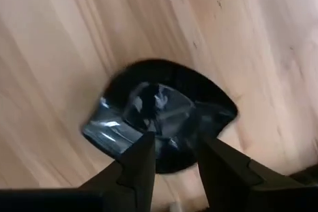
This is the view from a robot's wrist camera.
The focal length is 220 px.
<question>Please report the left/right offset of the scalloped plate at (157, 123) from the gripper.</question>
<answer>Left: 11 mm</answer>
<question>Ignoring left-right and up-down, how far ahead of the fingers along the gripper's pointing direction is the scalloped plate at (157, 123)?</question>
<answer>59 mm</answer>
